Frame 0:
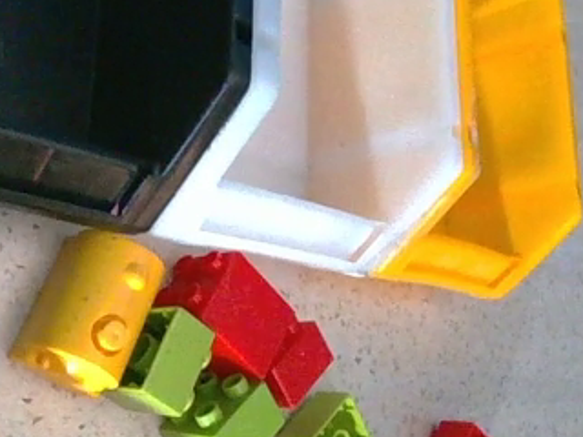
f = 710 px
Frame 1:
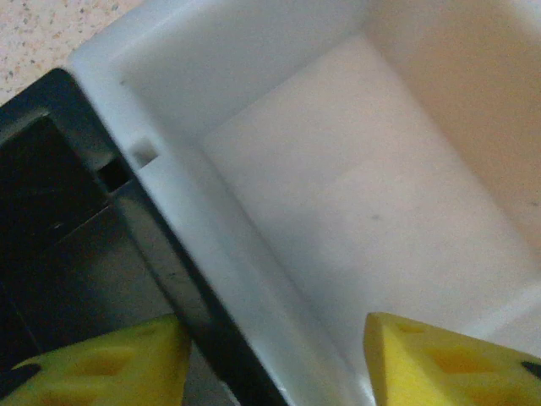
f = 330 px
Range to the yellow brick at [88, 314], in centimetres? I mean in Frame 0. That's 22.1 centimeters.
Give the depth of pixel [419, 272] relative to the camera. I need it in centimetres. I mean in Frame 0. Looks like 34.6 centimeters.
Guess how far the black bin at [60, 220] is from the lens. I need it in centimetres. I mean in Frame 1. The camera is 14.5 centimeters from the black bin at [60, 220].
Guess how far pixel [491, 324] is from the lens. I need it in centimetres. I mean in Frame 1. The depth is 15.1 centimeters.
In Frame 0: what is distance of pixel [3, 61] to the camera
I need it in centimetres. About 23.4 centimeters from the camera.
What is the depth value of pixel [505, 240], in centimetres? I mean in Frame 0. Depth: 40.4 centimeters.
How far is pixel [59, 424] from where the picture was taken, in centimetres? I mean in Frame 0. About 23.7 centimeters from the camera.
